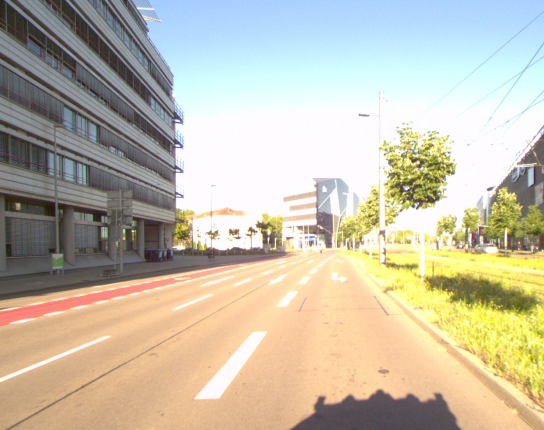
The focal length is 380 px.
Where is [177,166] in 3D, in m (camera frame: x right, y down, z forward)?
(-11.00, -5.82, 50.14)

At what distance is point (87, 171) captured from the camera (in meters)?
28.8

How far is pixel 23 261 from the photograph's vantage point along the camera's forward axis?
23298 mm

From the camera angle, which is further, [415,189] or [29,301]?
[29,301]

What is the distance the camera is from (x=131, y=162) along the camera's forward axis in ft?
116

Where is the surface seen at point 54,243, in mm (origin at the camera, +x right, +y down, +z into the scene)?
(-13378, 1940, 26403)

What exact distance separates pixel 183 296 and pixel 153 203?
28.7m

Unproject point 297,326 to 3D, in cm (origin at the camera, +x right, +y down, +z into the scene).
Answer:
(58, 230, 760)

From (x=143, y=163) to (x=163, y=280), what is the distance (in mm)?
19769

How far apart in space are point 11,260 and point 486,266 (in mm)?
28578

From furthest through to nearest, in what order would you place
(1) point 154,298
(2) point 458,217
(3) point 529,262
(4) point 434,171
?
1. (2) point 458,217
2. (3) point 529,262
3. (1) point 154,298
4. (4) point 434,171

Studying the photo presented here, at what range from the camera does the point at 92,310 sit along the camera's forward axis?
11.6m

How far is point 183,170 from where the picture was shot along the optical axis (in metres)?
52.8

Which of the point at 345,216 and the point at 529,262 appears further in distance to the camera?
the point at 345,216

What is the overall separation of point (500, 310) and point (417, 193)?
16.2 feet

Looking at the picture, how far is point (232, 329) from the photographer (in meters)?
7.83

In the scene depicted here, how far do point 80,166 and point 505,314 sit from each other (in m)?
28.7

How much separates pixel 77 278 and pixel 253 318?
57.2 ft

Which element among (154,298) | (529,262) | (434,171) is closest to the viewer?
(434,171)

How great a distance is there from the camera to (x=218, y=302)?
1178cm

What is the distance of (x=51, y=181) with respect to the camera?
24502 mm

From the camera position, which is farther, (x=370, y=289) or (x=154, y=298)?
(x=154, y=298)

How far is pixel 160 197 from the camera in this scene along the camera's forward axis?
42614mm
